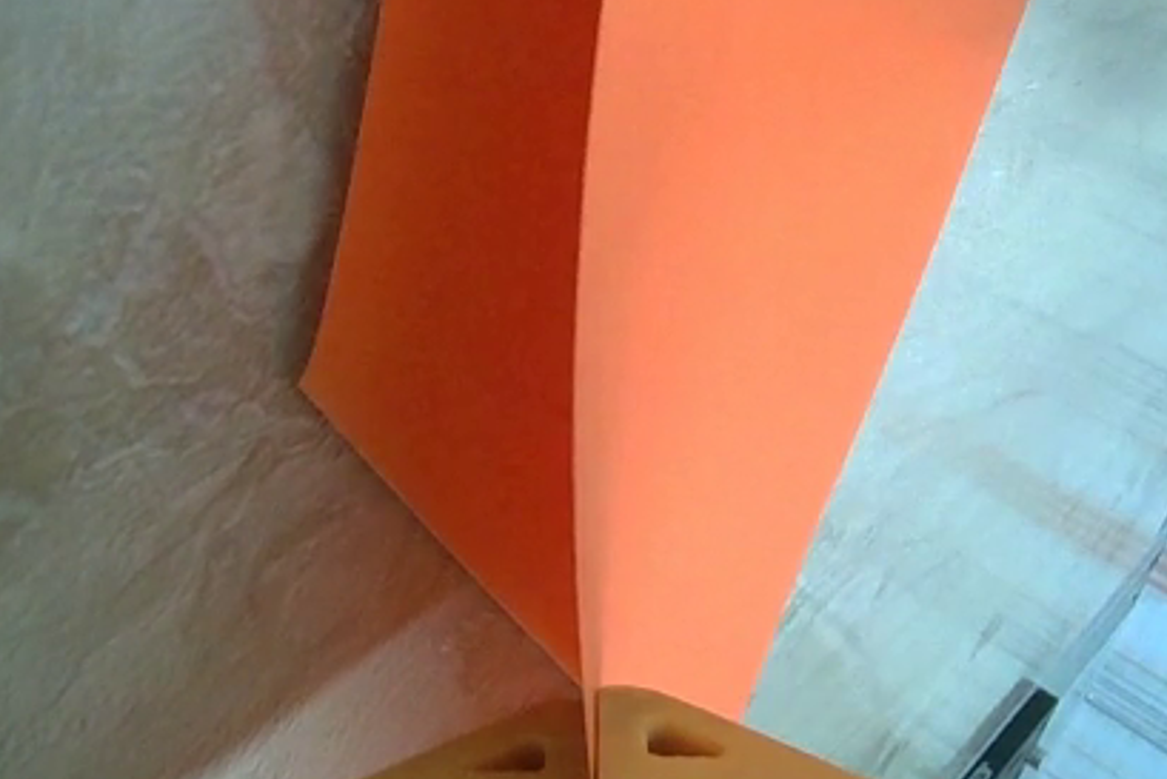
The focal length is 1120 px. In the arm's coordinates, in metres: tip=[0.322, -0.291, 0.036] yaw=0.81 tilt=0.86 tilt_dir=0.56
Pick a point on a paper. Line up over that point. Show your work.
Paper: pixel (820, 144)
Going straight down, the gripper lands at: (435, 619)
Gap right in the image ≈ 0.054 m
Gap up in the image ≈ 0.031 m
Image right, in the arm's axes = (cos(yaw), sin(yaw)) = (cos(0.81), sin(0.81)) = (0.689, 0.724)
Image up, in the arm's axes = (-sin(yaw), cos(yaw)) = (-0.724, 0.689)
Move = gap right × image right + gap up × image up = 0.054 × (0.689, 0.724) + 0.031 × (-0.724, 0.689) = (0.015, 0.060) m
New position = tip + move = (0.322, -0.291) + (0.015, 0.060) = (0.337, -0.231) m
Distance to move = √(0.015² + 0.060²) = 0.062 m
Lined up before moving (within 0.02 m)? 0.062 ≥ 0.02, so no
